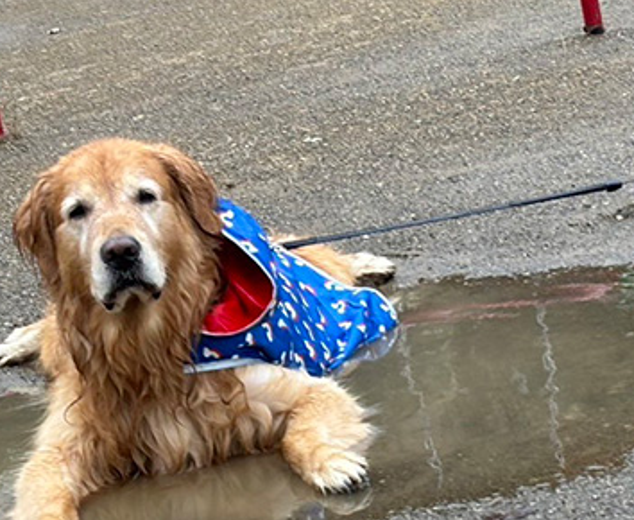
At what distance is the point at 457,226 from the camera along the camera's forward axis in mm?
7095

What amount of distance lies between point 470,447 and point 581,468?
0.39 metres

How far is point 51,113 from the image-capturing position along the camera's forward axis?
10221mm

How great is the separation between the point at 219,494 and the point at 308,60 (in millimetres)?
5599

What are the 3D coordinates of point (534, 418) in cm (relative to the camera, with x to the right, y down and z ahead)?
(59, 43, 510)

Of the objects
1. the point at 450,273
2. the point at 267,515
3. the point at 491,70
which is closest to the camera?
the point at 267,515

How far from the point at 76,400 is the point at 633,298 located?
1756 millimetres

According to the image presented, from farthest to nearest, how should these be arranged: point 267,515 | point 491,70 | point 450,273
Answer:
point 491,70
point 450,273
point 267,515

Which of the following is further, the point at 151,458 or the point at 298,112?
the point at 298,112

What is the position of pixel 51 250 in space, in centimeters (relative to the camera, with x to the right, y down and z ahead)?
(-77, -3, 557)

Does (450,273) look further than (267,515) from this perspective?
Yes

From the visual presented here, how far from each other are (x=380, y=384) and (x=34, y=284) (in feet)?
6.88

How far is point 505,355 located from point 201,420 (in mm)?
938

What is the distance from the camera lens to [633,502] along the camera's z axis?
445 cm

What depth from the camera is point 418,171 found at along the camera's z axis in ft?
26.0

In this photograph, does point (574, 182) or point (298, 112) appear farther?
point (298, 112)

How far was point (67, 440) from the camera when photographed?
5427mm

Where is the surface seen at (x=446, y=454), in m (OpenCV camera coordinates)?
(0.34, 0.51, 4.98)

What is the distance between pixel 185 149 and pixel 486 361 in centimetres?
366

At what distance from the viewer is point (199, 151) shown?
8884mm

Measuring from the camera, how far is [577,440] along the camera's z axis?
4.89 m

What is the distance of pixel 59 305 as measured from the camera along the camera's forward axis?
5.58m

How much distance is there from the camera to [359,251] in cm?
709
